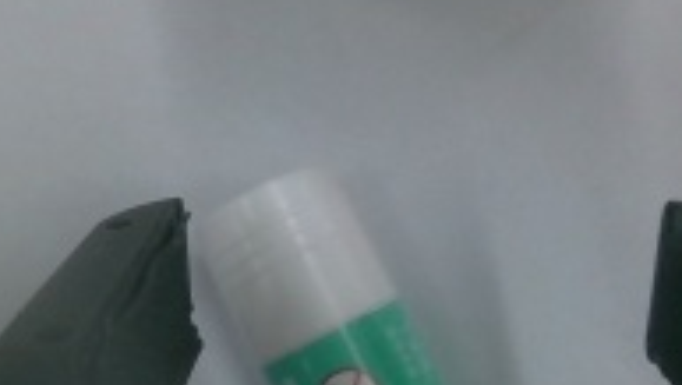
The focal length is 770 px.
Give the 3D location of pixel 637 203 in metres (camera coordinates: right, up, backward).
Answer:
(0.059, -0.002, -0.152)

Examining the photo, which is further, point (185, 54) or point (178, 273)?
point (185, 54)

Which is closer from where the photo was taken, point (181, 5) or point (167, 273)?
point (167, 273)

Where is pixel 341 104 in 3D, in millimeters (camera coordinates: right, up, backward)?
(0, 17, -150)

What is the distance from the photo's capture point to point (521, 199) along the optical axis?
0.149 m

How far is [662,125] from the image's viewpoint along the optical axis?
156mm

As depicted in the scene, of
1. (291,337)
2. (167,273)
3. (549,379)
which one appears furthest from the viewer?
(549,379)

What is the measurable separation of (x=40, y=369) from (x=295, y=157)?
0.086 meters

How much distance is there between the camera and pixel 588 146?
0.153 metres

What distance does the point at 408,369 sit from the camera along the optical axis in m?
0.117

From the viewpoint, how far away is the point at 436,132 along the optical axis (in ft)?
0.494

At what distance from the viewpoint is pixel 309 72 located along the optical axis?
0.151 m

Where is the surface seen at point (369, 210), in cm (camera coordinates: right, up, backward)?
(0.5, -0.3, -14.6)

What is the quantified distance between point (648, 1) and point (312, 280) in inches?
3.82

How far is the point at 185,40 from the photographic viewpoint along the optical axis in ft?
0.491

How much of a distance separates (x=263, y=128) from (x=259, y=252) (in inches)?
1.21

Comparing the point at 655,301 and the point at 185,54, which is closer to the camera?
the point at 655,301

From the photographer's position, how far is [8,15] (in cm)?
14.7

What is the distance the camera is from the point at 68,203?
0.141 meters

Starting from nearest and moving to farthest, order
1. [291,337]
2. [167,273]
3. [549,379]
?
1. [167,273]
2. [291,337]
3. [549,379]

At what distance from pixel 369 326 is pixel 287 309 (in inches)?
0.51

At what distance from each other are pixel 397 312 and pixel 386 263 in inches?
0.88

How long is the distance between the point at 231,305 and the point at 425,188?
0.044 metres
